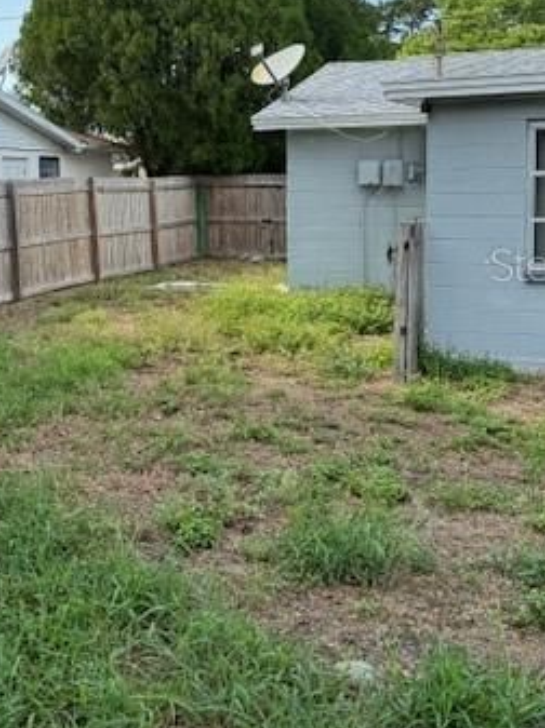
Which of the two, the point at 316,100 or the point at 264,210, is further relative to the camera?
the point at 264,210

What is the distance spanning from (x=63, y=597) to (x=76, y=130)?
17542 millimetres

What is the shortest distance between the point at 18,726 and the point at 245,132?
1606 cm

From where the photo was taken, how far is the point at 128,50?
17361mm

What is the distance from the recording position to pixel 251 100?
17.6 meters

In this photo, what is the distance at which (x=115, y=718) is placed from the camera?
8.42ft

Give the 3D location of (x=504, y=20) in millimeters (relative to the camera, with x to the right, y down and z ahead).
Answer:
(6794, -10075, 26881)

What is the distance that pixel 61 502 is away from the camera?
4289 mm

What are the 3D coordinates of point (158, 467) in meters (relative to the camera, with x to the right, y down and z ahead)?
(-0.61, 0.55, 4.98)

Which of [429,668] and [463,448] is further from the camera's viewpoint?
[463,448]

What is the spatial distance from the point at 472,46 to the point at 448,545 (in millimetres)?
24402

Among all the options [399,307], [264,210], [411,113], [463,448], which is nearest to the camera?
[463,448]

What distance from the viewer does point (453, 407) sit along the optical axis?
640cm

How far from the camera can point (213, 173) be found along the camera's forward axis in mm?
17954

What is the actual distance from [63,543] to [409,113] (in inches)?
339

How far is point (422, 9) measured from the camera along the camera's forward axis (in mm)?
40051

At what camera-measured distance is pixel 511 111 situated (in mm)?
7204

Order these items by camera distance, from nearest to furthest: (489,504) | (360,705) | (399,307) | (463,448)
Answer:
(360,705)
(489,504)
(463,448)
(399,307)

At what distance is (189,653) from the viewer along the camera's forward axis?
2937 mm

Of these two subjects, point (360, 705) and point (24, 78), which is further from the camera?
point (24, 78)

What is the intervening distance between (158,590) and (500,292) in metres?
4.95

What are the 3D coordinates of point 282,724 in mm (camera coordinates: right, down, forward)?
(18, 953, 2589)

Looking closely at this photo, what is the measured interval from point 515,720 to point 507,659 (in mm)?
440
